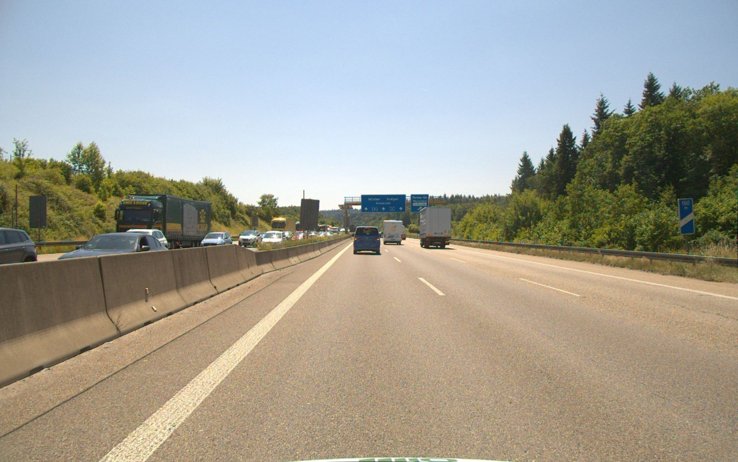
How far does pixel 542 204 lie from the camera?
70462 mm

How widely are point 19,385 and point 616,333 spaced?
8.22m

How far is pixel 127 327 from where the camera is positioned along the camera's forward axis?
9.41m

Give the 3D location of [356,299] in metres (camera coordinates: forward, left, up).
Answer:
(14.44, 0.43, -1.60)

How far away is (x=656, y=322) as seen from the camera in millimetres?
11118

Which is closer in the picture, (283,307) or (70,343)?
(70,343)

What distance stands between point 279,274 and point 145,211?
84.3 ft

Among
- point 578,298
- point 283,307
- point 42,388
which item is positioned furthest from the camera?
point 578,298

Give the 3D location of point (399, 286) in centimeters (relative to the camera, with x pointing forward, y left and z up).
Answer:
(1802, -71, -164)

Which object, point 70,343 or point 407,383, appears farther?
point 70,343

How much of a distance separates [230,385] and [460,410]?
237 cm

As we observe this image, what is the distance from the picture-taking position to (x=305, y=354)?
25.8 ft

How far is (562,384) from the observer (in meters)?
6.41

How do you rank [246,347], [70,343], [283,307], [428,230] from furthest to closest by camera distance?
[428,230]
[283,307]
[246,347]
[70,343]

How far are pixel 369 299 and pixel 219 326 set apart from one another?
496 centimetres

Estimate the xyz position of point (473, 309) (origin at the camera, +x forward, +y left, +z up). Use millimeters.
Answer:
(12738, -2026, -1609)

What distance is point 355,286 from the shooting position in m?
17.9

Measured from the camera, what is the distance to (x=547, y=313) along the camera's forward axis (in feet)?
40.2

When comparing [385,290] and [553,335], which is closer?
[553,335]

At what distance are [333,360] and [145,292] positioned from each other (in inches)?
174

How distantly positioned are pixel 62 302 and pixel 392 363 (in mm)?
4183

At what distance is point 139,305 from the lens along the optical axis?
10.3m

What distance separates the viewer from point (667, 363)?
762cm
